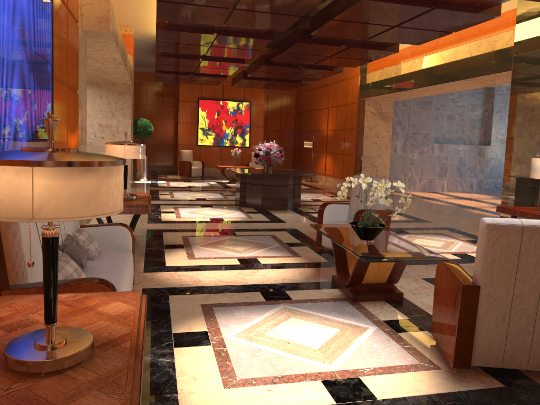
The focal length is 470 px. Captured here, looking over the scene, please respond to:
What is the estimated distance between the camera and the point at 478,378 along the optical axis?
276 cm

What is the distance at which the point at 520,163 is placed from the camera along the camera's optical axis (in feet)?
25.6

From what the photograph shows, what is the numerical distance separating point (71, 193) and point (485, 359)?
2.57 metres

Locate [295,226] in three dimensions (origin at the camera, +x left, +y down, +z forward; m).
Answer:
(-0.42, 0.70, 7.63)

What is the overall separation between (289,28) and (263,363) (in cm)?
993

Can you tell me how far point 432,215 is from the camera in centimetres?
945

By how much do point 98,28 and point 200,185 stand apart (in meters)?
7.88

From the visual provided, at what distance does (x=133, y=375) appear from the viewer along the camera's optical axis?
4.89 ft

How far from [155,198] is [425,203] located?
6.48 metres

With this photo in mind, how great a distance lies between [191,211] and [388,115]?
7.68 meters

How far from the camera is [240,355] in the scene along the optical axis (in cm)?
294

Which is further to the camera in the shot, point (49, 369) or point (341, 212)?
point (341, 212)

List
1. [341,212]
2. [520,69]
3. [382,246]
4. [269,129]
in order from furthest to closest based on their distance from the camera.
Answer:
[269,129]
[520,69]
[341,212]
[382,246]

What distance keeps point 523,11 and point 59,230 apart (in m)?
7.99

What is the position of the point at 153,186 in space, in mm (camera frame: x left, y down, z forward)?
(3230, 87, 12979)

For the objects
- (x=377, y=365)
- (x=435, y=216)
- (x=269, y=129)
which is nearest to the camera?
(x=377, y=365)

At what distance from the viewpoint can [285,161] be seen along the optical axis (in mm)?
20543

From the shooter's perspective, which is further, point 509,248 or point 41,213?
point 509,248

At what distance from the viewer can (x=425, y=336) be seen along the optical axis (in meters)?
3.35

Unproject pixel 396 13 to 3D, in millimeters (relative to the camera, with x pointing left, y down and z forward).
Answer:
(-1845, -2471, 6798)

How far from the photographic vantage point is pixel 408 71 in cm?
1148

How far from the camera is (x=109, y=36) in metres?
6.51
